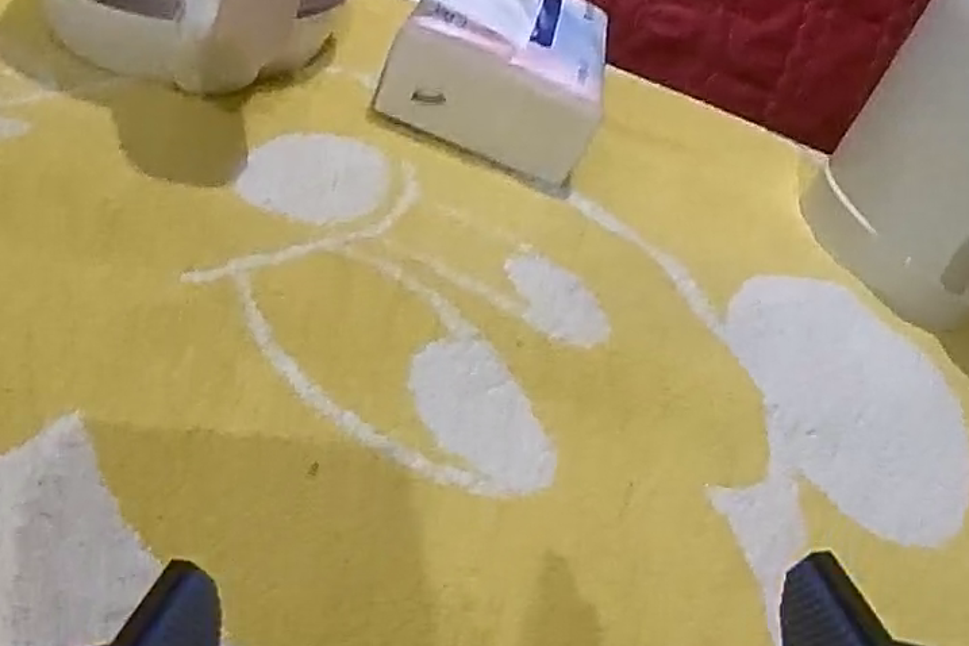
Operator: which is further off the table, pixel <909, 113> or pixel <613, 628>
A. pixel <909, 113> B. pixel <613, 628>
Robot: A
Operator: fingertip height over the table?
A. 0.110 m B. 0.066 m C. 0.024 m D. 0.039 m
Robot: B
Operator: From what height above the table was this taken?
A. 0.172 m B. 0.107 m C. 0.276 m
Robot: A
